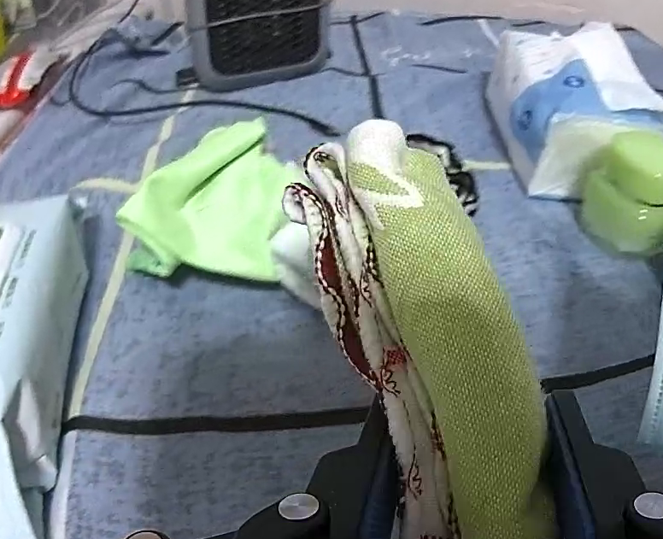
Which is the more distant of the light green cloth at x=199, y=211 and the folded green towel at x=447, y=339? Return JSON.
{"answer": "light green cloth"}
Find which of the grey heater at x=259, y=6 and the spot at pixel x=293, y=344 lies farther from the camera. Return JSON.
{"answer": "grey heater at x=259, y=6"}
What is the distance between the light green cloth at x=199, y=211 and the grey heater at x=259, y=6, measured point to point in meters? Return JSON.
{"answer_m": 0.227}
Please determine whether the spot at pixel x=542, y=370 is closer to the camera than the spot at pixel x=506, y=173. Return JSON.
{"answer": true}
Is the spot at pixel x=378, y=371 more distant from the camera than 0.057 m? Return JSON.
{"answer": true}
